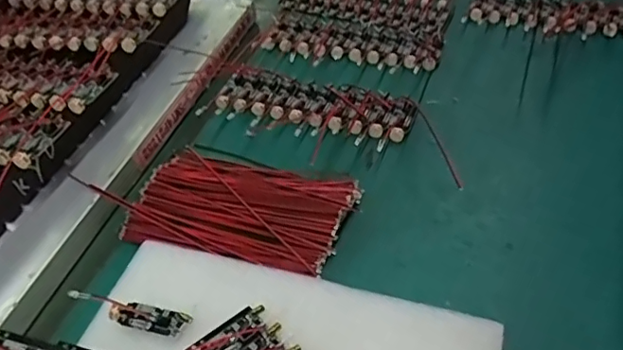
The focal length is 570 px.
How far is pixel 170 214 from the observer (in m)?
0.366

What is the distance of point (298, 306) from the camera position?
31.2cm

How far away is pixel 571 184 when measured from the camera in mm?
384

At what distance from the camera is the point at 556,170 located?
388 millimetres

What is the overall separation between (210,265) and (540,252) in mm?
199

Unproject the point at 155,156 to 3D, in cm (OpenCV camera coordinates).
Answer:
(-11.7, -1.4, 42.3)

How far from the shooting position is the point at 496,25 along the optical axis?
506 millimetres

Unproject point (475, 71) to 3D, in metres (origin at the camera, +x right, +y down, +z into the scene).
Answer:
(0.134, -0.085, 0.461)

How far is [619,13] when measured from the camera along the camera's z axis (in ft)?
1.628

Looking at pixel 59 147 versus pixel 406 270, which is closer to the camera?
pixel 406 270

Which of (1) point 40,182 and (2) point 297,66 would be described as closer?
(1) point 40,182

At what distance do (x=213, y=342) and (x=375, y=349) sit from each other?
0.278 ft

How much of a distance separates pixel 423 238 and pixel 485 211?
0.151 feet

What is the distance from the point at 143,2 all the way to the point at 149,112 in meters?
0.110

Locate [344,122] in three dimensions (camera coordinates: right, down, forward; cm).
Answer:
(2.4, -3.9, 42.2)

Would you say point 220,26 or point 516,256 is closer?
point 516,256

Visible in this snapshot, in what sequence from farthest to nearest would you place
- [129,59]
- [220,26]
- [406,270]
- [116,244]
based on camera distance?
[220,26]
[129,59]
[116,244]
[406,270]

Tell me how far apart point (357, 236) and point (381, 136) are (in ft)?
0.312

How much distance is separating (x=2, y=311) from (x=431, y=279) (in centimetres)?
24.4

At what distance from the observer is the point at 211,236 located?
35.5 cm

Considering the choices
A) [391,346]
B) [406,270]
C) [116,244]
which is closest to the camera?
[391,346]

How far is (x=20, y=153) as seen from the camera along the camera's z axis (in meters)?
0.351

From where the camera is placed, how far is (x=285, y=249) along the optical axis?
34.3cm
